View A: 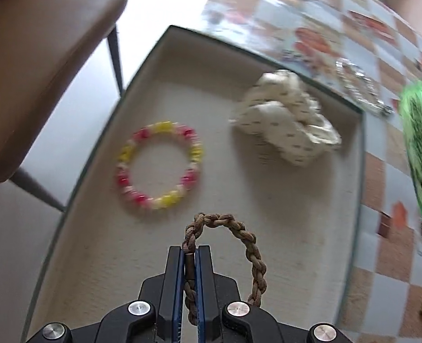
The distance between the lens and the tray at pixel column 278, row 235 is 8.3 inches.
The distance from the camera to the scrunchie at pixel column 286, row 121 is 8.0 inches.
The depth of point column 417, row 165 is 3.7 inches.
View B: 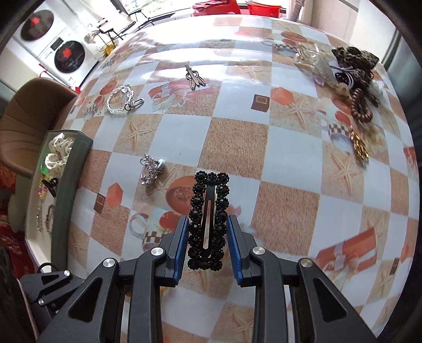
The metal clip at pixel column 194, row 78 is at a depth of 7.9 inches.
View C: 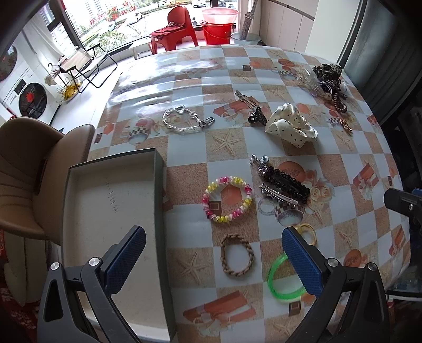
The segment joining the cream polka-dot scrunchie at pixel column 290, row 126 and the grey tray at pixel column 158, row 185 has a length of 8.4 inches.
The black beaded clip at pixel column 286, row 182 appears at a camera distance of 9.1 inches.
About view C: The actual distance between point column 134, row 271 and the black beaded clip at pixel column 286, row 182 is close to 10.6 inches.
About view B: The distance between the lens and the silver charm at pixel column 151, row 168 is 6.7 inches.
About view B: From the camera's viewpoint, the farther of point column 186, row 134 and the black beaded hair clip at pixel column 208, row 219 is point column 186, row 134.
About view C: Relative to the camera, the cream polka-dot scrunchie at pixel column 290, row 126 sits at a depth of 8.6 inches.
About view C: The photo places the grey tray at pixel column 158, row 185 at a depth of 8.8 inches.
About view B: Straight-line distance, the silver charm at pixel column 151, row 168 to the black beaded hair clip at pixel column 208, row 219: 3.5 inches.
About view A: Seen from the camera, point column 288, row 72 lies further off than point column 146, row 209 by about 1.4 inches.
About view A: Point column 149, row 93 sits 8.7 inches from the camera.
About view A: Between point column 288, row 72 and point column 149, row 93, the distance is 4.8 inches.
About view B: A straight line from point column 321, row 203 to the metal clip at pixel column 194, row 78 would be 9.0 inches long.
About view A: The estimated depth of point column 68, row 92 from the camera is 31.9 inches.
